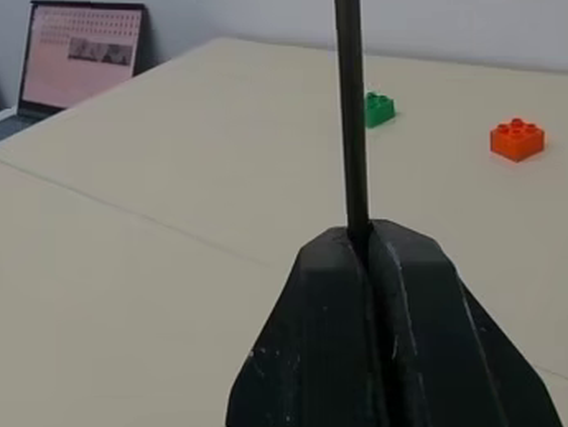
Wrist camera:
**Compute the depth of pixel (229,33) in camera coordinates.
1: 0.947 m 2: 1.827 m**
1: 0.947 m

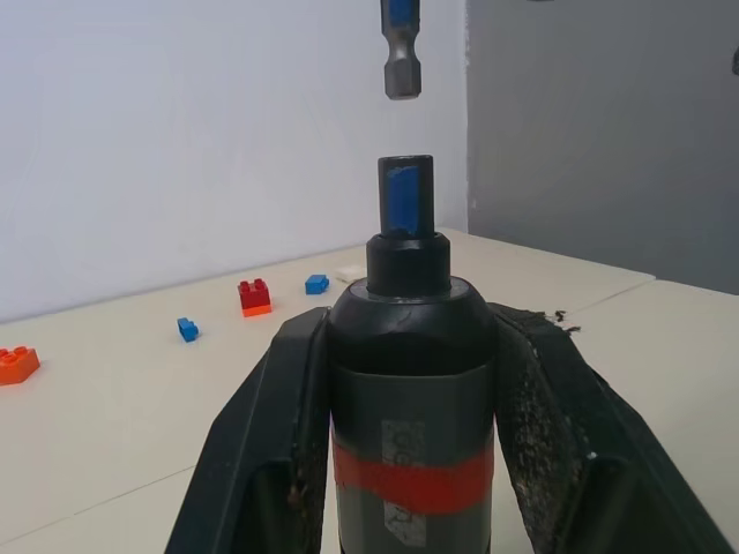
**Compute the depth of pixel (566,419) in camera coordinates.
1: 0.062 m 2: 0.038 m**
1: 0.062 m

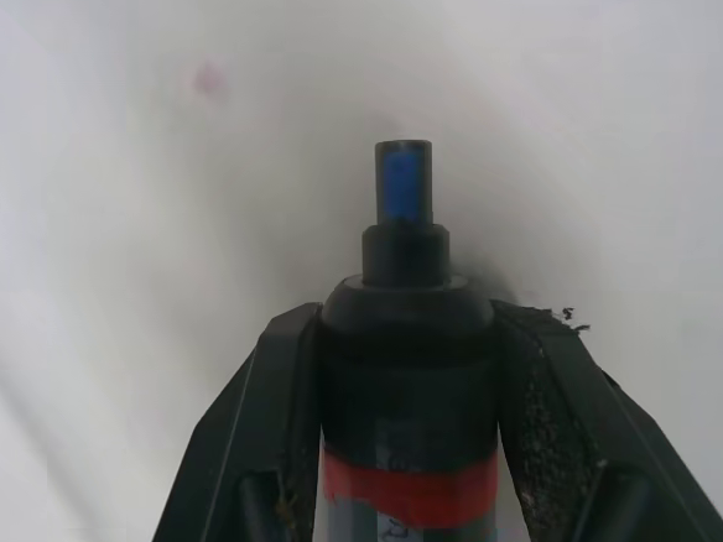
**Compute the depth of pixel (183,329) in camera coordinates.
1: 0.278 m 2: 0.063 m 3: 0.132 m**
3: 0.132 m

